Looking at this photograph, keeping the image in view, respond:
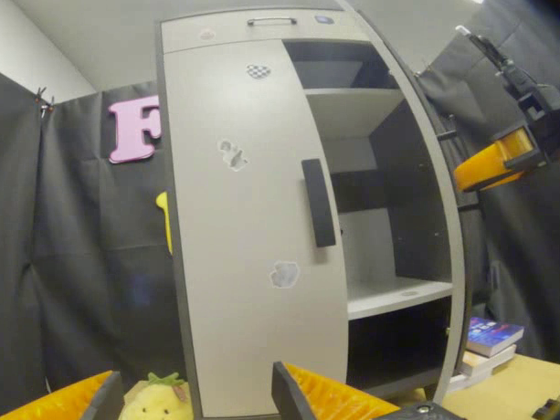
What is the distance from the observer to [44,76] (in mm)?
1328

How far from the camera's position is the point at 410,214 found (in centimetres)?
71.4

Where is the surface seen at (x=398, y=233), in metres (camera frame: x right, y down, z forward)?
(0.343, 0.066, 0.785)

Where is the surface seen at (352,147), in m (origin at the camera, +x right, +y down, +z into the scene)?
(0.229, -0.213, 0.863)

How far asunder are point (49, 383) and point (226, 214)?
45.13 inches

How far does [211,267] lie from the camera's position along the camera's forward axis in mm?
449

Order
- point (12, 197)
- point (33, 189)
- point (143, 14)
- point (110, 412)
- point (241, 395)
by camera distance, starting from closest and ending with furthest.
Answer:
point (110, 412)
point (241, 395)
point (12, 197)
point (33, 189)
point (143, 14)

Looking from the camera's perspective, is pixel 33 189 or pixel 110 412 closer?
pixel 110 412

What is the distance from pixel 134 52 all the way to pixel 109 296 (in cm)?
230.3

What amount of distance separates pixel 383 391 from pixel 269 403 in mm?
246

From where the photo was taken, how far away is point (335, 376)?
0.435 metres

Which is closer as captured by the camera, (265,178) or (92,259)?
(265,178)

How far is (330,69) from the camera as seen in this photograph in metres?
0.727

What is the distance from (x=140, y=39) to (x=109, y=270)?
2147 mm

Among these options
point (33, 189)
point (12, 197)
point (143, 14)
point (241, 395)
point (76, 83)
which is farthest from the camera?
point (76, 83)

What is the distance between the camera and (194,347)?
0.422 metres

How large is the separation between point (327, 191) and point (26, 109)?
4.215 ft

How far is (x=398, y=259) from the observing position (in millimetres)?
793

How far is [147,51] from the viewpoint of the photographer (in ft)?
6.601

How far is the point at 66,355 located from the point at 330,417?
3.950ft

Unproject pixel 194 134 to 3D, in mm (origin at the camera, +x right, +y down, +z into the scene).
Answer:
(-146, -156, 491)

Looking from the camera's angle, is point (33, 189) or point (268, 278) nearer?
point (268, 278)

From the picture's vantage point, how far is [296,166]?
1.619 feet
